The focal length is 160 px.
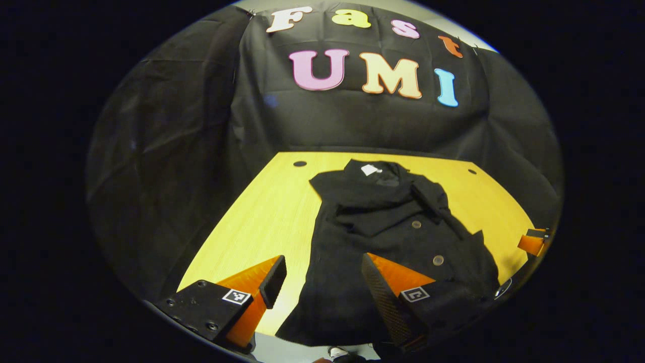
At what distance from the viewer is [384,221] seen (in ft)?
0.973

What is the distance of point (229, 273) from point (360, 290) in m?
0.217

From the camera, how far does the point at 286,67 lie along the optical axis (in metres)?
0.624

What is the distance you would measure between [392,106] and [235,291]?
92.8 centimetres

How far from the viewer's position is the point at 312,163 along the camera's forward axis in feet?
2.017

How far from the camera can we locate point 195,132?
0.431 m

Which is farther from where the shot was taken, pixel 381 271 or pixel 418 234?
pixel 418 234

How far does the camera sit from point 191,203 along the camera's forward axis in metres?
0.427

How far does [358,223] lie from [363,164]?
0.321 m

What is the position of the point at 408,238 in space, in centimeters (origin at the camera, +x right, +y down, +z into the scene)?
(16.3, 12.0, 25.5)

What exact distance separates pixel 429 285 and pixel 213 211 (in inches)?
29.50

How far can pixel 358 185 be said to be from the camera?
43.7 cm

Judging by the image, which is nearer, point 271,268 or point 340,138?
point 271,268

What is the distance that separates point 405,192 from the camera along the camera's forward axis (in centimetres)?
34.0

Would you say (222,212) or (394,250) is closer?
(394,250)

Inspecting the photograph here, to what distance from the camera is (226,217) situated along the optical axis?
32.6 cm

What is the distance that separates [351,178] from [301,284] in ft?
1.175

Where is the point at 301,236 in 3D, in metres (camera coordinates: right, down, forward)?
(-0.040, 0.115, 0.289)

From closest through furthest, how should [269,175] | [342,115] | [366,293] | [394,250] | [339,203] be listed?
[366,293], [394,250], [339,203], [269,175], [342,115]

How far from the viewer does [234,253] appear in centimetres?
23.9

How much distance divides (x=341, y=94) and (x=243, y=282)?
0.876 m

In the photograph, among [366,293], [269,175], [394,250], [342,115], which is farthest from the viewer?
[342,115]

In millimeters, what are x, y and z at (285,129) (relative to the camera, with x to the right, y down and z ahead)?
(-208, -350, 848)
